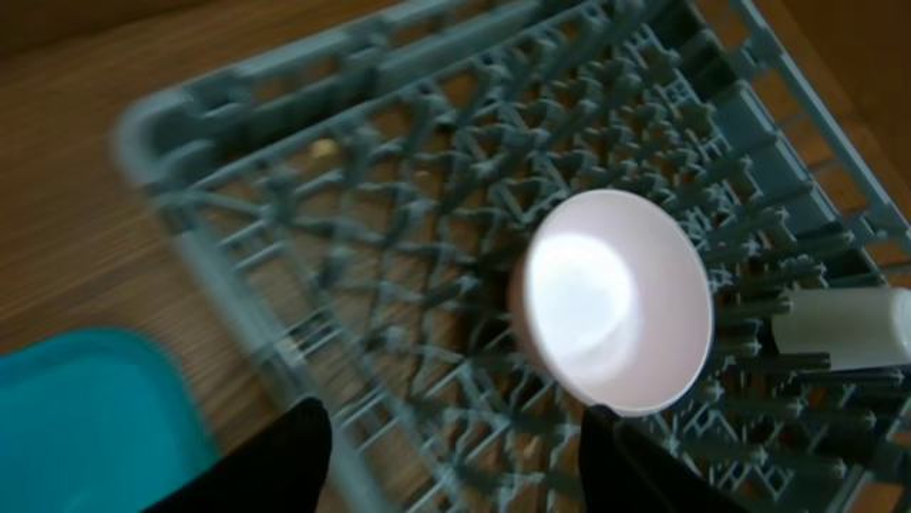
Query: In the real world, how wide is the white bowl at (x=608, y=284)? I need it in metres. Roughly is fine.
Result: Approx. 0.12 metres.
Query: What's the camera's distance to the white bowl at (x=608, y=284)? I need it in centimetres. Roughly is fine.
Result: Approx. 26 centimetres.
